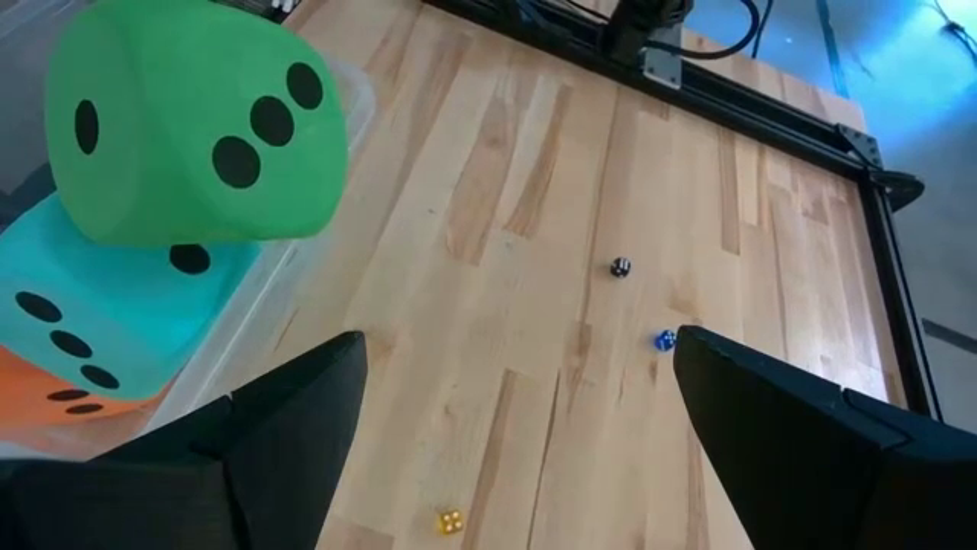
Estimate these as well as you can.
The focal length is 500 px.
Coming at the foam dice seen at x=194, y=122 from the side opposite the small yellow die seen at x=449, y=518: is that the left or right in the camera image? left
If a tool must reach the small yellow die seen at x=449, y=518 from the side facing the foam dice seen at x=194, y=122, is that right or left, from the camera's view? left
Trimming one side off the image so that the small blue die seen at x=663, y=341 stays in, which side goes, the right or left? left
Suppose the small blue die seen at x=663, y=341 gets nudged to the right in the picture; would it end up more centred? no
